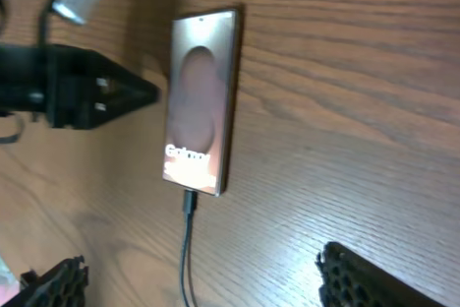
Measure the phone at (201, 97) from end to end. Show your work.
Real size ≈ 15.9 cm
Edge pixels: (195, 188), (208, 13)
Size in pixels = √((208 - 195)² + (188 - 13)²) = 175 px
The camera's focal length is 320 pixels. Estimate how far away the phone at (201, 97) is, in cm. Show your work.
Distance = focal length · real size / size in pixels = 320 · 15.9 / 175 = 29.1 cm
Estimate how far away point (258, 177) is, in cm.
27.0
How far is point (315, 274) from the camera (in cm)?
24.3
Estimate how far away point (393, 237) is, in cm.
20.6
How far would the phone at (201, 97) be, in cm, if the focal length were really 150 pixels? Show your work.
Distance = focal length · real size / size in pixels = 150 · 15.9 / 175 = 13.6 cm
